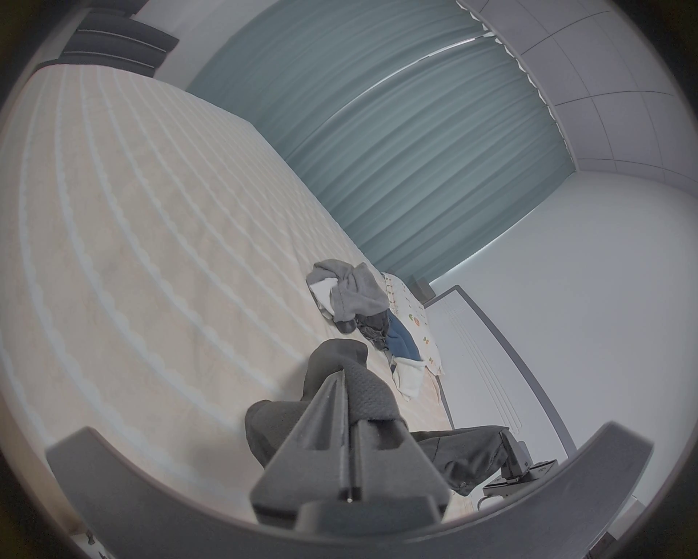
farthest of the spot at pixel (x=396, y=228) and the spot at pixel (x=248, y=261): spot at pixel (x=396, y=228)
sensor-to-spot at pixel (x=256, y=361) distance (m): 0.245
the spot at pixel (x=255, y=232) camera depth (m): 0.415
the spot at pixel (x=406, y=130) depth value (m): 1.225
the spot at pixel (x=381, y=232)–the spot at pixel (x=256, y=361) distance (m): 1.515
which nearer the spot at pixel (x=381, y=232) or the spot at pixel (x=449, y=345): spot at pixel (x=449, y=345)
